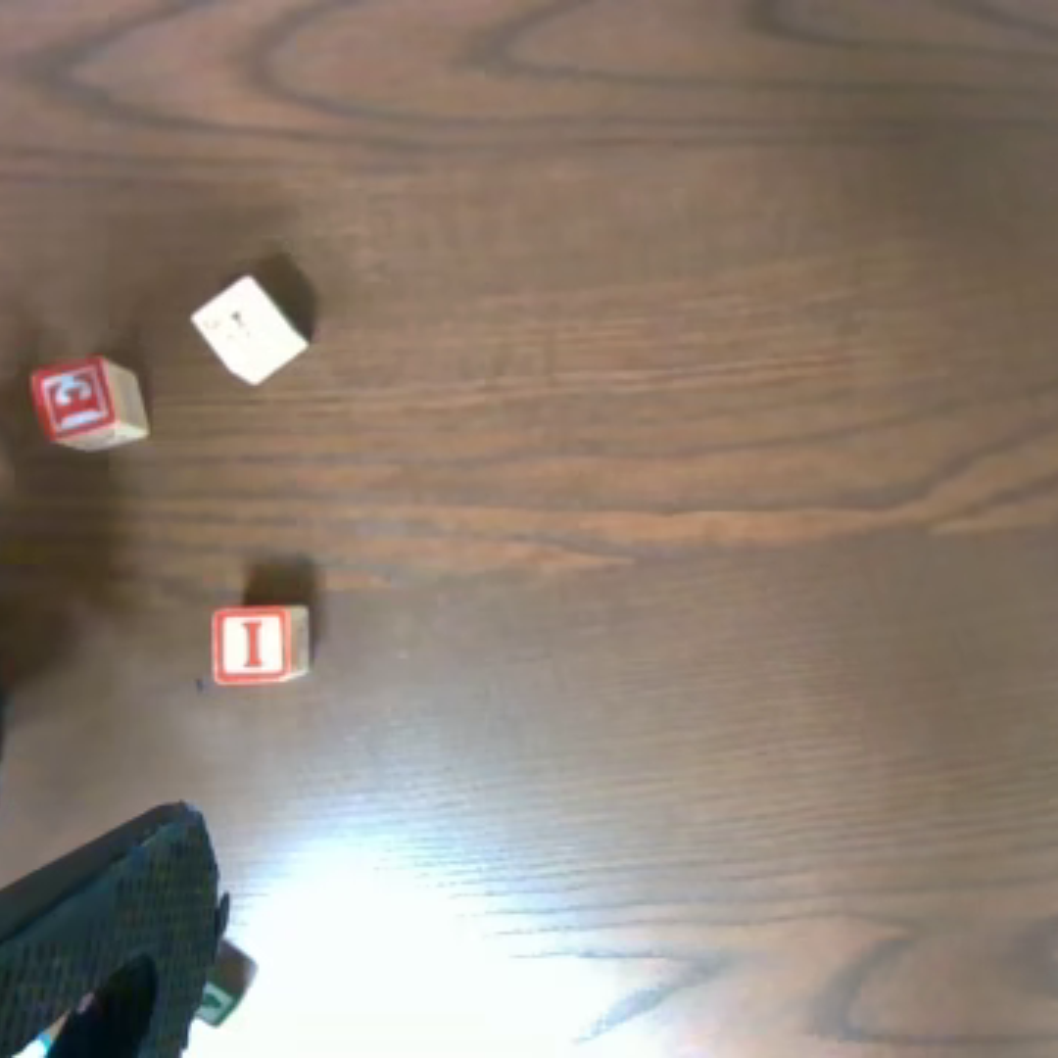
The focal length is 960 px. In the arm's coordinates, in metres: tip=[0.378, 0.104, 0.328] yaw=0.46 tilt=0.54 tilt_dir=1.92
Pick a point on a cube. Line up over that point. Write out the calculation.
Cube: at (251, 336)
Where the gripper would land: (617, 684)
Offset right in the image ≈ -0.156 m
Offset up in the image ≈ 0.147 m
Image right, in the arm's axes = (cos(yaw), sin(yaw)) = (cos(0.46), sin(0.46)) = (0.896, 0.444)
Image up, in the arm's axes = (-sin(yaw), cos(yaw)) = (-0.444, 0.896)
Move = offset right × image right + offset up × image up = -0.156 × (0.896, 0.444) + 0.147 × (-0.444, 0.896) = (-0.205, 0.062) m
Target = tip + move = (0.378, 0.104) + (-0.205, 0.062) = (0.173, 0.166) m
Length of the move = √((-0.205)² + 0.062²) = 0.214 m
Lined up already (within 0.02 m)? 0.214 ≥ 0.02, so no
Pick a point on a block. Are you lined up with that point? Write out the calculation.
Block: at (89, 401)
Where the gripper would land: (617, 684)
Offset right in the image ≈ -0.221 m
Offset up in the image ≈ 0.117 m
Image right, in the arm's axes = (cos(yaw), sin(yaw)) = (cos(0.46), sin(0.46)) = (0.896, 0.444)
Image up, in the arm's axes = (-sin(yaw), cos(yaw)) = (-0.444, 0.896)
Move = offset right × image right + offset up × image up = -0.221 × (0.896, 0.444) + 0.117 × (-0.444, 0.896) = (-0.250, 0.007) m
Target = tip + move = (0.378, 0.104) + (-0.250, 0.007) = (0.128, 0.111) m
Length of the move = √((-0.250)² + 0.007²) = 0.250 m
Lined up (within 0.02 m)? 0.250 ≥ 0.02, so no
